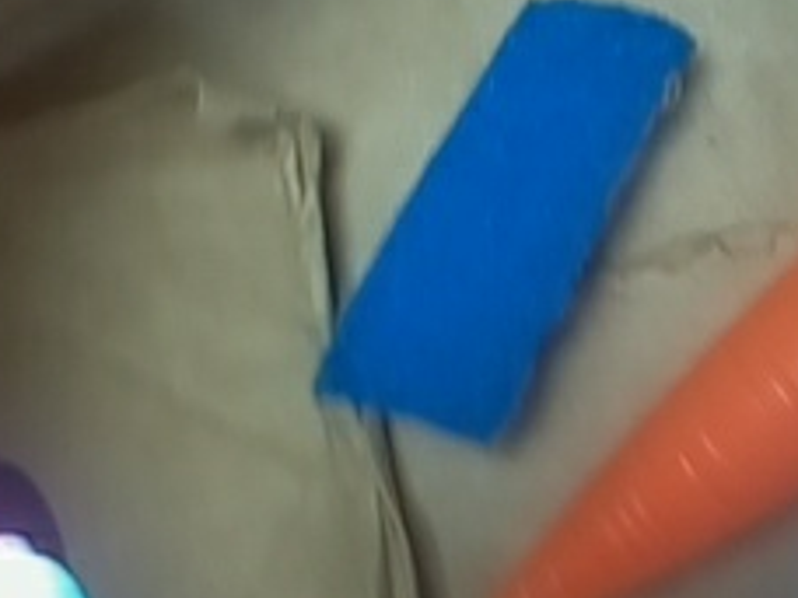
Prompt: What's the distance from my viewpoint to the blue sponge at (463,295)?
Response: 16.9 centimetres.

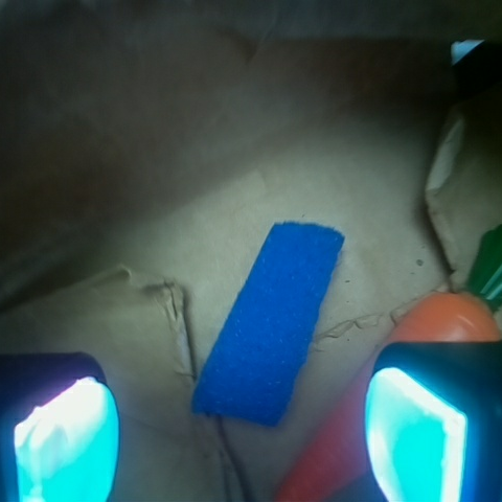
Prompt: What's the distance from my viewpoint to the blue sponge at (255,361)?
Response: 10.8 centimetres.

